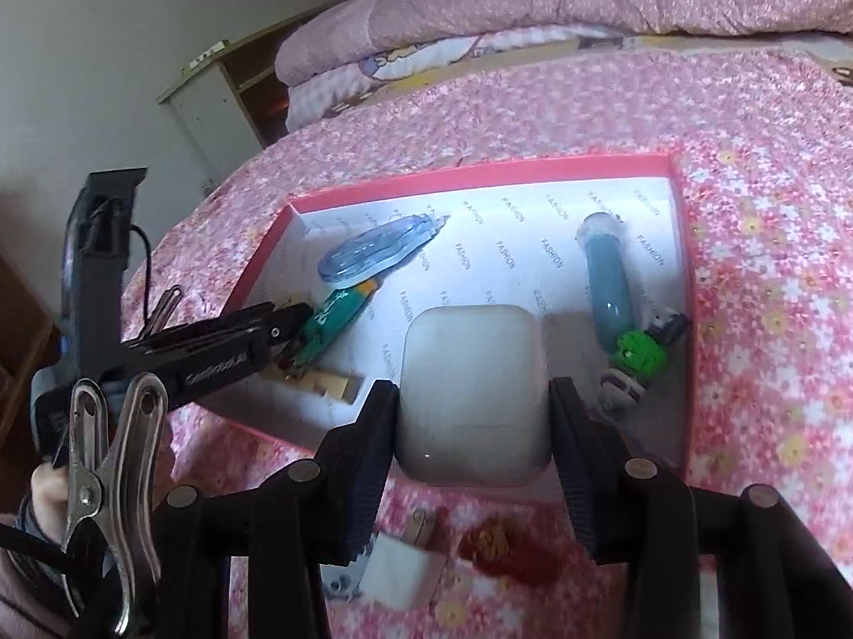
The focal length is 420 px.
Question: check: width of the white earbud case at (474, 390) < 2.5 centimetres?
(1) Yes (2) No
Answer: 2

Question: Compare the red trinket at (508, 548) with the blue tube at (608, 279): which one is closer to the camera?
(1) the blue tube (2) the red trinket
Answer: 2

Question: What's the distance from my viewpoint to the green-headed toy at (640, 353)?
(1) 15.4 centimetres (2) 31.9 centimetres
Answer: 1

Question: What's the spatial distance between the white earbud case at (474, 390) and the red trinket at (508, 548)?
(1) 8.1 centimetres (2) 4.2 centimetres
Answer: 1

Question: Tell me the distance from the viewpoint to the white earbud case at (474, 390).
(1) 23.8 centimetres (2) 10.9 centimetres (3) 16.1 centimetres
Answer: 2

